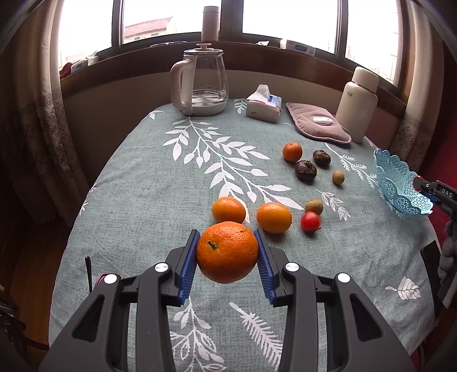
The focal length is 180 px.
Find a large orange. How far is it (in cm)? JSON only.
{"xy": [227, 208], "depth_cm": 20.0}
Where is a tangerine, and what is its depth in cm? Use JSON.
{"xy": [292, 151], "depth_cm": 30.8}
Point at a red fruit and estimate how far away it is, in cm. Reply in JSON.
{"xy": [310, 221], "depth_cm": 20.6}
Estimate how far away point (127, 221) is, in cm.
20.0
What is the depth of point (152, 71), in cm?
52.5
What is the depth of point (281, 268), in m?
0.08
